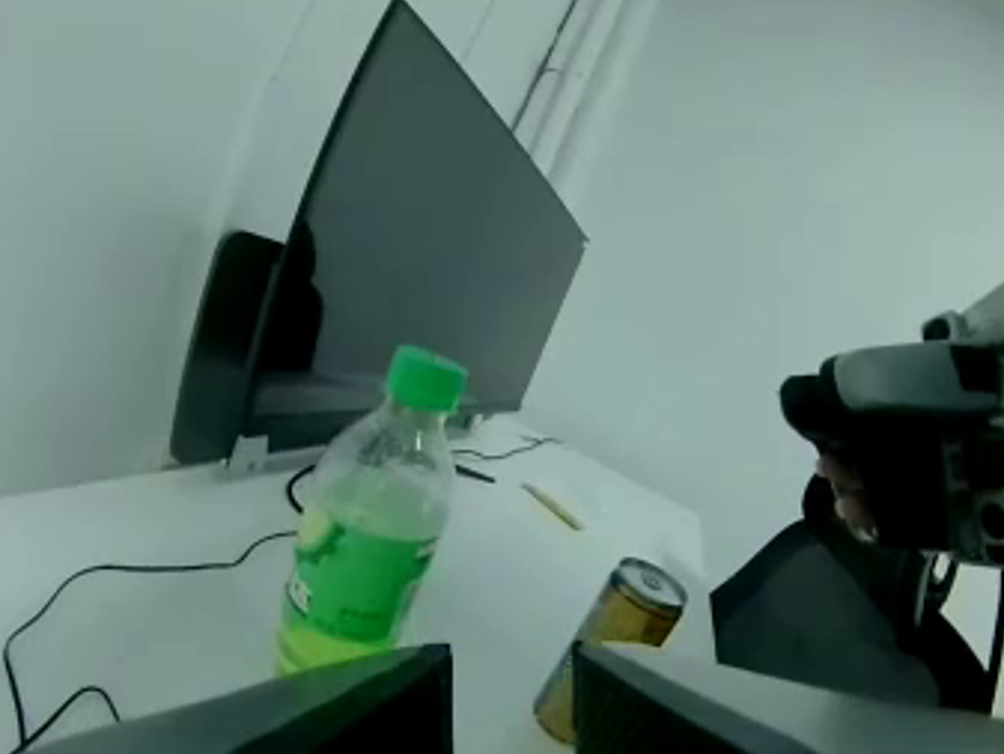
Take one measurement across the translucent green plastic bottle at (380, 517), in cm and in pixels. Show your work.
True span ~ 5.5 cm
Edges: (308, 499), (443, 534)
Span in the image = sqrt((443 - 308)**2 + (534 - 499)**2) = 139 px
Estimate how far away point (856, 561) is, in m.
0.507
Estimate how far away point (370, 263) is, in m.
0.375
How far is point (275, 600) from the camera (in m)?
0.320
